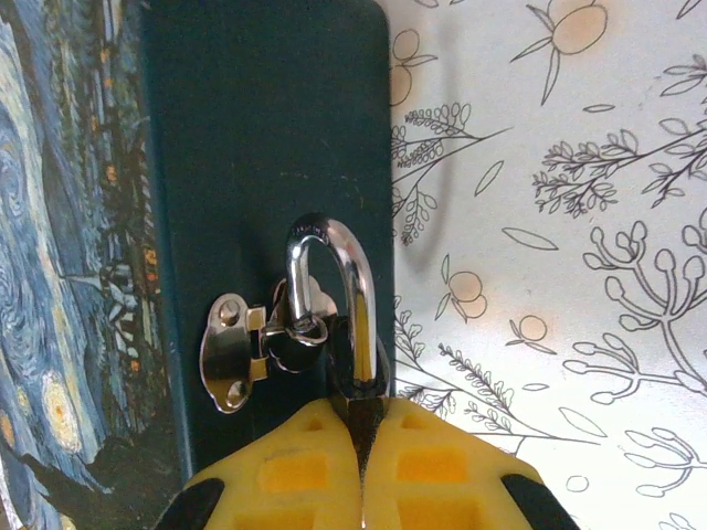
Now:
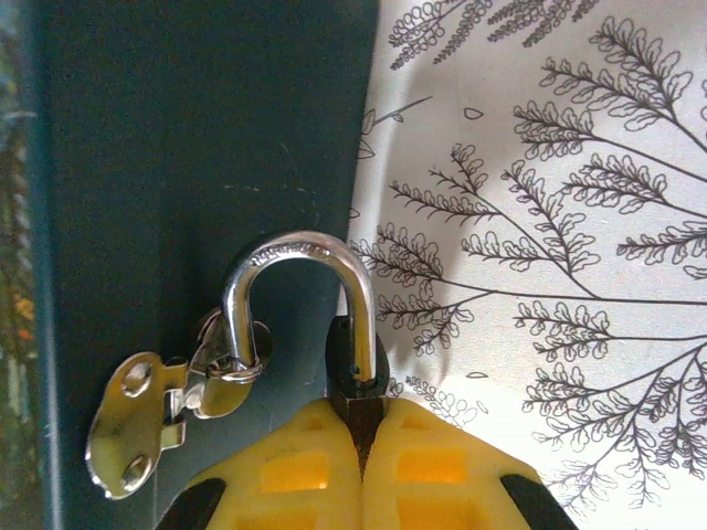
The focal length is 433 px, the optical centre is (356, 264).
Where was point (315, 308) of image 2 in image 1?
hidden
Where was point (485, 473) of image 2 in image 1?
on the gripper
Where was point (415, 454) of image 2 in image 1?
moved
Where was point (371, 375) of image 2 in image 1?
on the gripper
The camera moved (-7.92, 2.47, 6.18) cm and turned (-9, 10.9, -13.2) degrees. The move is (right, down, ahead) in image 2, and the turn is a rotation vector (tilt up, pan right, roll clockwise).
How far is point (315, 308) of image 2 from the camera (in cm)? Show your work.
In image 1: hidden, so can't triangulate
Estimated depth ≈ 11.2 cm
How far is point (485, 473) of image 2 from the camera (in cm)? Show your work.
In image 1: it moves with the camera, so can't triangulate
Estimated depth ≈ 6.4 cm
